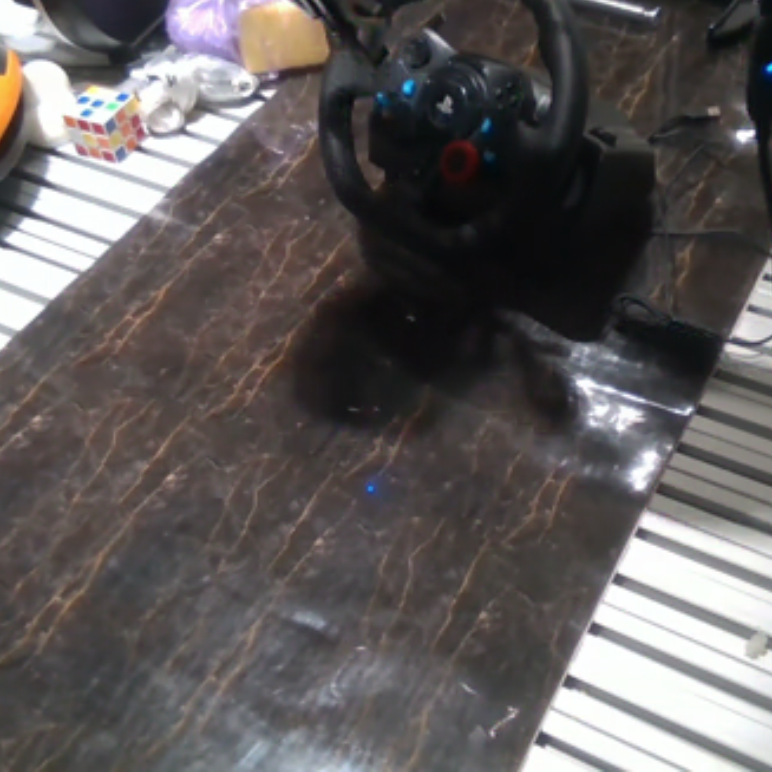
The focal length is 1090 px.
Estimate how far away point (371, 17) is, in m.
0.826
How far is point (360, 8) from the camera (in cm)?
83.1
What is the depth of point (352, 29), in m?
0.877
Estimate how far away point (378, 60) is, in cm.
91.8
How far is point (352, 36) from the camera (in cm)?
88.3
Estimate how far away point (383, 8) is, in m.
0.830
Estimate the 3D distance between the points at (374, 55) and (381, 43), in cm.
1.1
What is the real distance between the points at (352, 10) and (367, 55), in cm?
5.2
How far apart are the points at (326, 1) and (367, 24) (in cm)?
4.3
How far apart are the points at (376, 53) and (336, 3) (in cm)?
7.9
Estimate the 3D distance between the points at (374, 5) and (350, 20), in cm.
4.9
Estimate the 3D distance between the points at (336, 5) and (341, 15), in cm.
2.7
